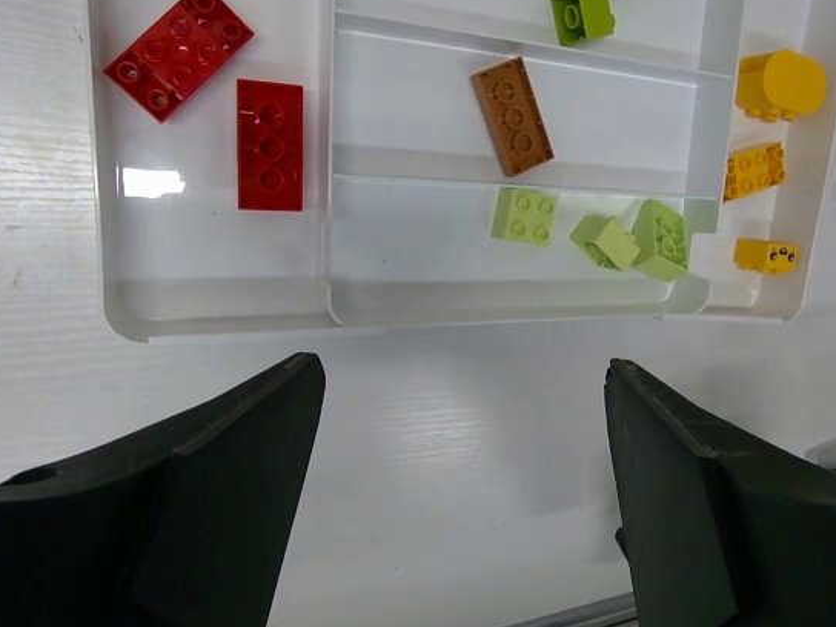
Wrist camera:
**Question:** Going by the picture alone, is the square lime brick @ 523,212 up or down from the white tray @ 438,3? One word.
**Answer:** down

**Question:** which direction does the yellow brick @ 766,257 have to move sideways to be centered in the pic?
**Answer:** left

**Question:** In this gripper camera view, is the square lime brick @ 523,212 too wide to fit between fingers that open to 0.024 meters? Reply YES or NO.
**Answer:** YES

**Question:** Pretend the robot grabs the yellow brick @ 766,257 and brings it to the square lime brick @ 523,212. Does the gripper carry it left or right in the frame?
**Answer:** left

**Question:** Horizontal direction for moving the white tray @ 438,3 to the yellow brick @ 766,257? (left/right)
**Answer:** right

**Question:** is the white tray @ 438,3 down or up from the yellow brick @ 766,257 in the photo? one word answer
**Answer:** up

